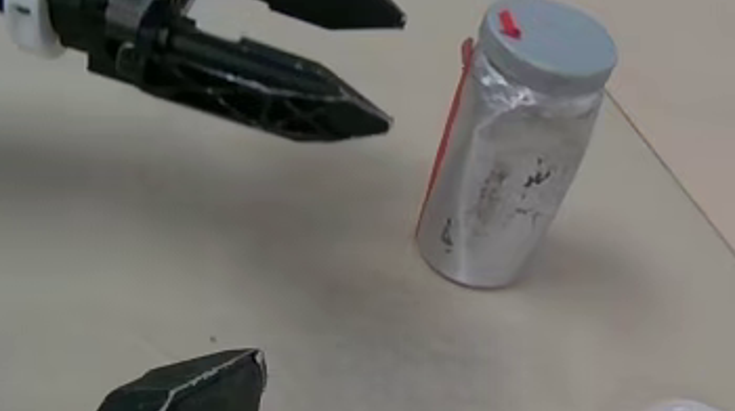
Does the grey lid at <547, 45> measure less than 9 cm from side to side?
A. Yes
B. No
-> A
